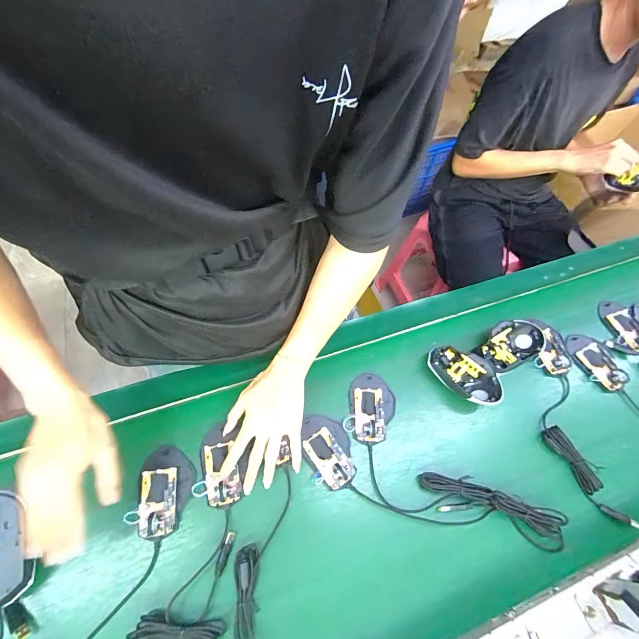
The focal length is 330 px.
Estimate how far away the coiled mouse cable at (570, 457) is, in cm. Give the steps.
Opposite edges: (545, 427), (597, 492)
Physical size ≈ 12.5 cm
Size in the image = √((597 - 545)² + (492 - 427)²) = 83 px
Distance = focal length × physical size / size in the image = 330 × 12.5 / 83 = 49.7 cm
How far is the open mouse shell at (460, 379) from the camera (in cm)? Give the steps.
Opposite edges: (431, 350), (502, 399)
Physical size ≈ 14.5 cm
Size in the image = √((502 - 431)² + (399 - 350)²) = 86 px
Distance = focal length × physical size / size in the image = 330 × 14.5 / 86 = 55.6 cm
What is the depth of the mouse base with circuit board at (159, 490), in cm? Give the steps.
Opposite edges: (166, 445), (161, 539)
Physical size ≈ 12.9 cm
Size in the image = √((166 - 161)² + (539 - 445)²) = 94 px
Distance = focal length × physical size / size in the image = 330 × 12.9 / 94 = 45.3 cm
